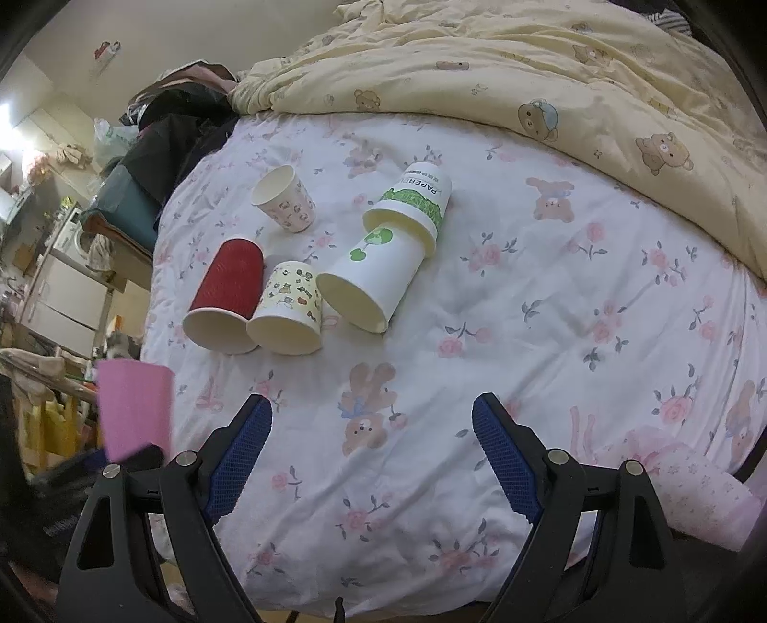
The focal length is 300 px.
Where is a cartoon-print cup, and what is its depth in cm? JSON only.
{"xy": [287, 307], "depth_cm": 24.1}
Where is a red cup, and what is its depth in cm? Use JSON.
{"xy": [225, 297], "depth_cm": 26.5}
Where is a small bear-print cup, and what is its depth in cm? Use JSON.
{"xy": [284, 199], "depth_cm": 31.5}
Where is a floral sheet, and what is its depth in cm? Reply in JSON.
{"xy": [551, 307], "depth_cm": 20.4}
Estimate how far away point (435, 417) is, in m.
0.207
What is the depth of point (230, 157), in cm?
56.9
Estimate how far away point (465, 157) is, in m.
0.294
